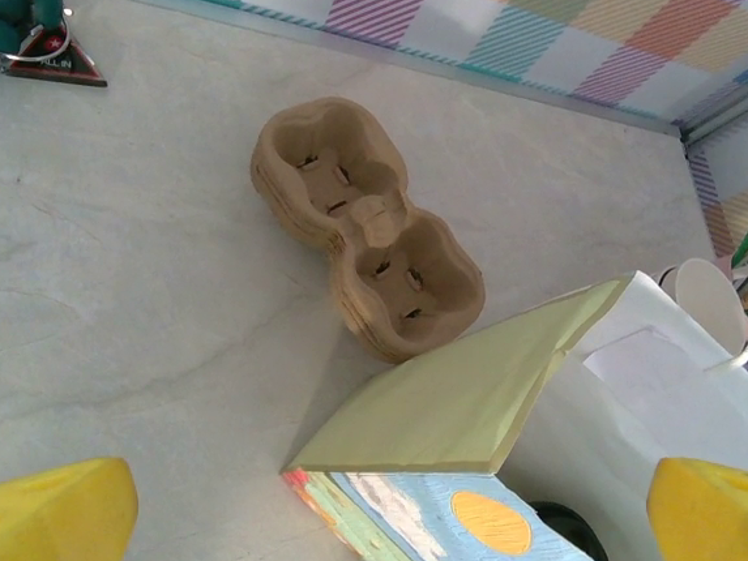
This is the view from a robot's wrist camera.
Q: Determine if the end effector, advanced 22 inches along its pointing direction, would still be short of the brown pulp cup carrier. Yes or no?
A: No.
Q: is it lined up with the brown pulp cup carrier within 0.99 inches or not
Yes or no?
A: No.
